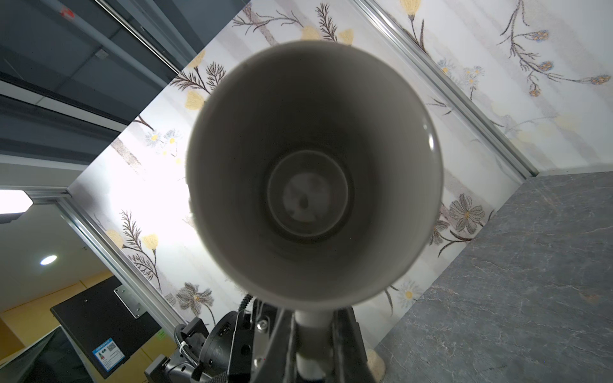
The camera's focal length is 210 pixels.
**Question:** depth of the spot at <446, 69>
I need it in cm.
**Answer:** The camera is 62.7cm from the spot at <446, 69>.

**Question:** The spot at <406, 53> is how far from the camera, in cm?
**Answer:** Its depth is about 65.3cm.

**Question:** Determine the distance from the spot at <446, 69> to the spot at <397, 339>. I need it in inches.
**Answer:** Around 28.0in, point to point.

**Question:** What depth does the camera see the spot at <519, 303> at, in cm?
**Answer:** It's 39.7cm away.

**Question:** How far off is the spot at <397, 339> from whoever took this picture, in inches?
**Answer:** About 21.9in.

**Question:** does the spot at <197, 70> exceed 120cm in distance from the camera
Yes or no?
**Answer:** no

